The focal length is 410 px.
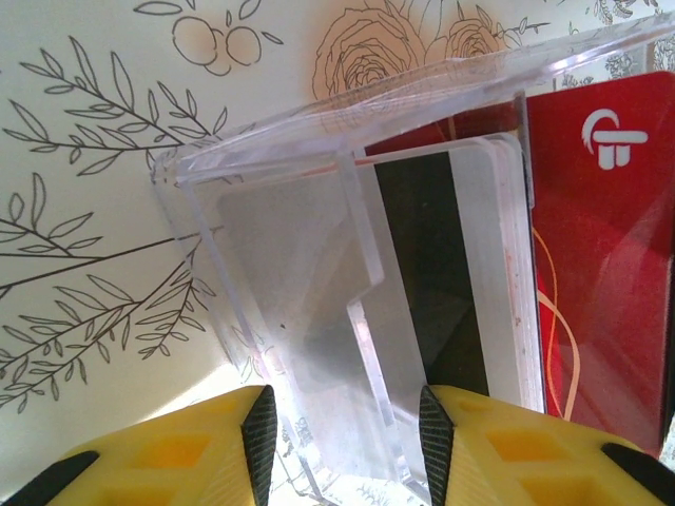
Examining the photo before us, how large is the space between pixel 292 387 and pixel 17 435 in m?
0.058

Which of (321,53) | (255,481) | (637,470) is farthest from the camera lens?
(321,53)

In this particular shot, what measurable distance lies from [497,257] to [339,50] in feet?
0.223

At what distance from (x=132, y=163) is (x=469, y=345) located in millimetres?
77

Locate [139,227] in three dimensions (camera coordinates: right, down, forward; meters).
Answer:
(-0.042, -0.006, 0.086)

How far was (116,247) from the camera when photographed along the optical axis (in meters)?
0.084

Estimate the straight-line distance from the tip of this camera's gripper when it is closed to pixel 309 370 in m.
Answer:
0.013

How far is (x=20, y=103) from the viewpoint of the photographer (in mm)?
71

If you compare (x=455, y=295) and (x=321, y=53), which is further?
(x=321, y=53)

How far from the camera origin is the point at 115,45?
0.077m

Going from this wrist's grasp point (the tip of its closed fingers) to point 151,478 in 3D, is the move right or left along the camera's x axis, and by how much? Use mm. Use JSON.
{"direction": "left", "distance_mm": 28}

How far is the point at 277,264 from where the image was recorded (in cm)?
8.9

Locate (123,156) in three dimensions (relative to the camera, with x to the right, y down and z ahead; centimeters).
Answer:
(-4.3, -1.9, 8.2)

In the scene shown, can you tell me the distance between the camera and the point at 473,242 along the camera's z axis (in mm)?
71

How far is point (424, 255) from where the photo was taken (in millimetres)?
76

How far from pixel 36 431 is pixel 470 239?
0.305ft

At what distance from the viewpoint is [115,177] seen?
0.081 meters

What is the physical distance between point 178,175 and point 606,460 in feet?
0.300

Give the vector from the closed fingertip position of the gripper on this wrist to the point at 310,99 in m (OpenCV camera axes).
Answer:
(-0.009, -0.073, 0.009)

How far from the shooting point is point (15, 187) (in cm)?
7.3

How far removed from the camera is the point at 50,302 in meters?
0.079

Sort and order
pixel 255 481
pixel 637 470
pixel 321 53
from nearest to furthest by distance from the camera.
pixel 637 470 < pixel 255 481 < pixel 321 53

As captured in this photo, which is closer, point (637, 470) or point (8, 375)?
point (637, 470)

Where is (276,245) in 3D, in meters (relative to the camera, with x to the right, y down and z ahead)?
(-0.013, -0.002, 0.086)

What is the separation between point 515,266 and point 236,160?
0.186 ft

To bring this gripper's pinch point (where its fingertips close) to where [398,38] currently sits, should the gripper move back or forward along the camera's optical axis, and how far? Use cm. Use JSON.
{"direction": "forward", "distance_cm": 2.0}

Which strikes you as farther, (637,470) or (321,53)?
(321,53)
